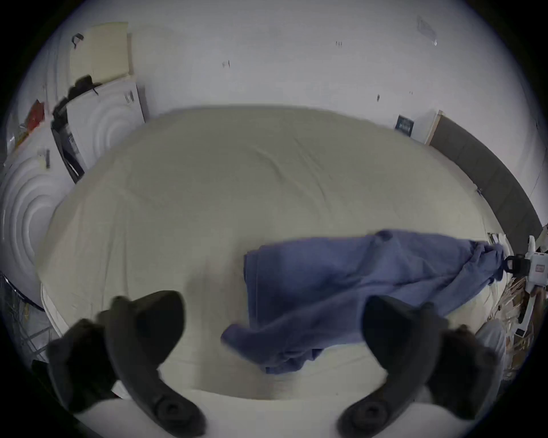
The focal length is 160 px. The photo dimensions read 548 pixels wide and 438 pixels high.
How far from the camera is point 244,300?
15.7 cm

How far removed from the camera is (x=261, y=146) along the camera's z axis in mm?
367

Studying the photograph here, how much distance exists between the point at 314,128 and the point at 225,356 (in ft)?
2.03

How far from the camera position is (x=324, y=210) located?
23.8 centimetres

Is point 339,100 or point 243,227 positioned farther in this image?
point 339,100

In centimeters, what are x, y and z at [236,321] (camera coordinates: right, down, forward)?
(-3.9, 10.4, 14.2)

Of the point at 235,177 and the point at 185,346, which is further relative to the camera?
the point at 235,177

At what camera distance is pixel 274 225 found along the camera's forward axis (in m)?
0.22

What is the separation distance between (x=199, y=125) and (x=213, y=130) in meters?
0.12

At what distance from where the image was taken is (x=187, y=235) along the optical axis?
0.662 feet

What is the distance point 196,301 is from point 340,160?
391mm

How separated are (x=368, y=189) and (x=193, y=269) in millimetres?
326

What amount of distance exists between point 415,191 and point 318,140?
0.992 feet

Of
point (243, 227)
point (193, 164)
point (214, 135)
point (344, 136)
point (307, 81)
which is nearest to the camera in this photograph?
point (243, 227)

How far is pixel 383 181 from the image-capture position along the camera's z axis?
12.18 inches

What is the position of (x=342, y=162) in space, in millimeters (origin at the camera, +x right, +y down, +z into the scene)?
(158, -135, 343)

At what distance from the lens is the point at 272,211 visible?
0.23 meters

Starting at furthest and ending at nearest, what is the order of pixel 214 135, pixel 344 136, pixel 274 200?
pixel 344 136, pixel 214 135, pixel 274 200

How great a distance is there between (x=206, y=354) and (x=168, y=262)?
0.398ft

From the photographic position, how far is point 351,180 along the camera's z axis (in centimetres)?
29.6

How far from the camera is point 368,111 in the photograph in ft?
2.68

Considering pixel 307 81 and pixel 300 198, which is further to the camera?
pixel 307 81

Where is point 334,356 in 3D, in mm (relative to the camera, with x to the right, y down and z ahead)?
(60, 136, 115)
